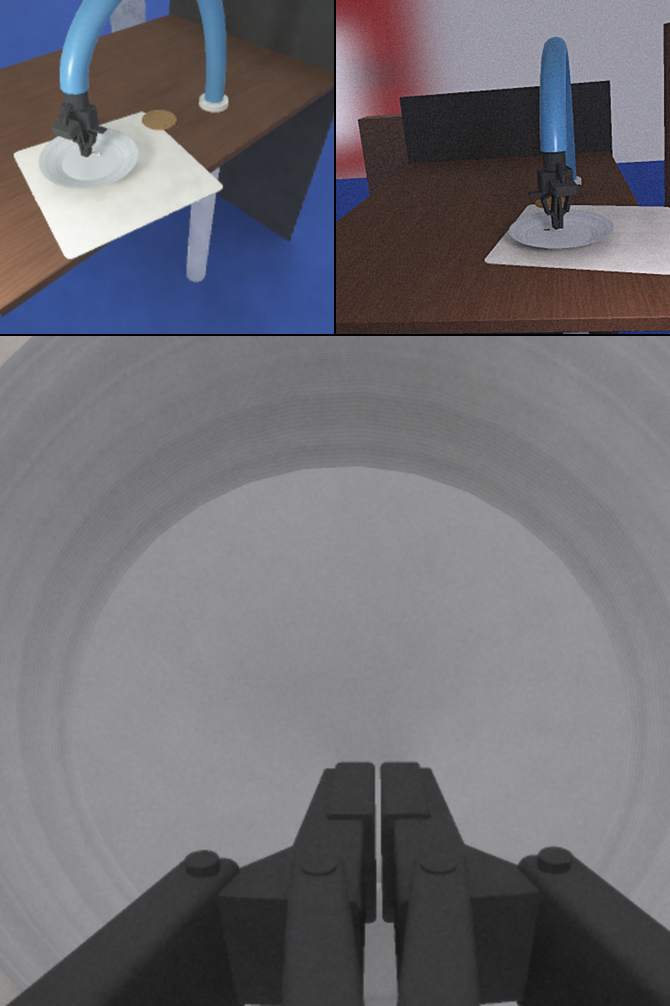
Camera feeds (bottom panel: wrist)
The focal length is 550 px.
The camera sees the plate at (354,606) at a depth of 120 mm.
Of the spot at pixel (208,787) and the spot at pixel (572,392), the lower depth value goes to the spot at pixel (572,392).
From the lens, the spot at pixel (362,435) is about 110 mm away.
